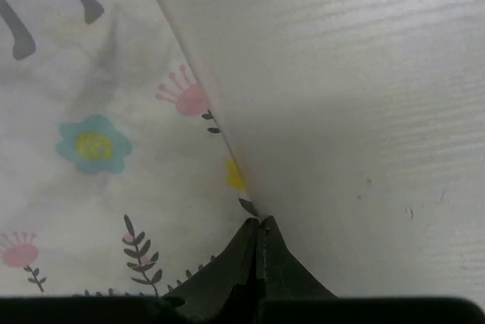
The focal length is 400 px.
Figure out whether the cloth located at (x=72, y=131) lies left or right of the hand.
left
fingertips to the cloth located at (x=72, y=131), forward component along the gripper's pointing direction only in mm? Just the number.
29
